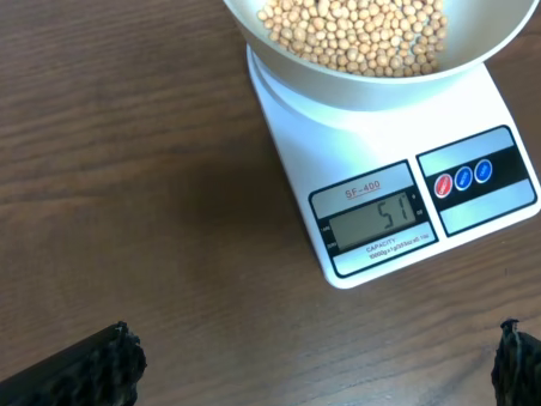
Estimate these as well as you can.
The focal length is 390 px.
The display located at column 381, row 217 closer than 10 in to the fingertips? yep
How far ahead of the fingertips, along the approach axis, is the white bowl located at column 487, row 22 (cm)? roughly 16.8 cm
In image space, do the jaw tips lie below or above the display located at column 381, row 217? below
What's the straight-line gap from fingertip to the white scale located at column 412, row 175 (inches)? roughly 6.7 in
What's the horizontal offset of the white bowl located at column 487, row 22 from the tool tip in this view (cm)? 9.2 cm to the right
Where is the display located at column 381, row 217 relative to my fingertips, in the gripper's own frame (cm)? 3.7 cm to the right / 3.4 cm down / 14.4 cm forward
